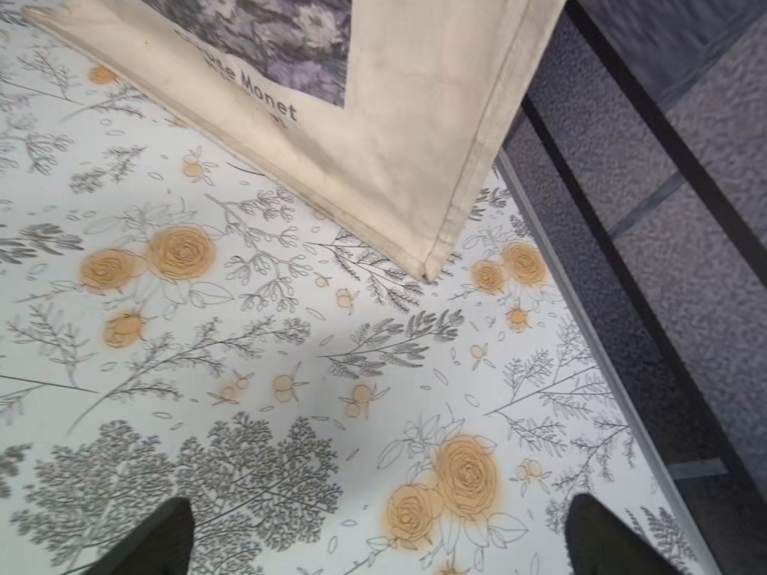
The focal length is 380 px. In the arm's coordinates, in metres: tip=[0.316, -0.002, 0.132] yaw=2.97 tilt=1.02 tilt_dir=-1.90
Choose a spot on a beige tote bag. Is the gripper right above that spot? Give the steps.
Beige tote bag: at (352, 67)
Spot straight below the gripper: (316, 531)
Offset right in the picture: about -0.009 m (measured parallel to the ground, though from here the point appears right of the landing spot)
Offset up in the picture: about 0.224 m
Picture right, in the arm's axes = (cos(yaw), sin(yaw)) = (cos(2.97), sin(2.97)) = (-0.985, 0.171)
Picture up, in the arm's axes = (-sin(yaw), cos(yaw)) = (-0.171, -0.985)
Move = offset right * picture right + offset up * picture up = -0.009 * (-0.985, 0.171) + 0.224 * (-0.171, -0.985) = (-0.029, -0.222) m
Target = tip + move = (0.316, -0.002) + (-0.029, -0.222) = (0.287, -0.224) m
Distance to move = sqrt((-0.029)^2 + (-0.222)^2) = 0.224 m
Lined up (within 0.02 m)? 0.224 >= 0.02, so no
